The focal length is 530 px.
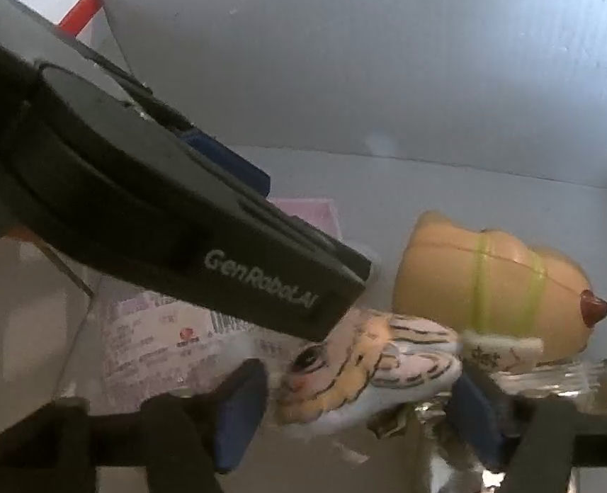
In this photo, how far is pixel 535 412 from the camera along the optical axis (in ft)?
0.280

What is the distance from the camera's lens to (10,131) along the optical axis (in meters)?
0.064

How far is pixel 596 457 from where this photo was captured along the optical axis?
7.8 centimetres

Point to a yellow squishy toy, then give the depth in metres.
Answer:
(485, 283), 0.165 metres

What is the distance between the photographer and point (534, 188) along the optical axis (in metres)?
0.234

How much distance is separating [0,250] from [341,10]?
16.4 centimetres

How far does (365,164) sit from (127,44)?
133 millimetres

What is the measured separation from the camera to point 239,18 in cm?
20.8

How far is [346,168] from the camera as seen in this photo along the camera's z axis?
10.19 inches

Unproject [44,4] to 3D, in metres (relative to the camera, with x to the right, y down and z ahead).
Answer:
(-0.268, -0.241, 0.447)

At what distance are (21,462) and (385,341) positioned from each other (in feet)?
0.296

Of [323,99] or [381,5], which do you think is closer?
[381,5]

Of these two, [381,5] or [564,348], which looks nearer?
[564,348]

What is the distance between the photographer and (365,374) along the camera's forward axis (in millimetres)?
125

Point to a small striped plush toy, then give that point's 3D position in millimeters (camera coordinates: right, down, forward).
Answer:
(366, 375), at (15, 31, 125)

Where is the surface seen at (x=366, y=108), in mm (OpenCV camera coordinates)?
(28, -63, 233)

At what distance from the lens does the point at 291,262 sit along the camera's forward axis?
9.6cm

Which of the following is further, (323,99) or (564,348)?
(323,99)

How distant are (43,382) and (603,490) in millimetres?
236
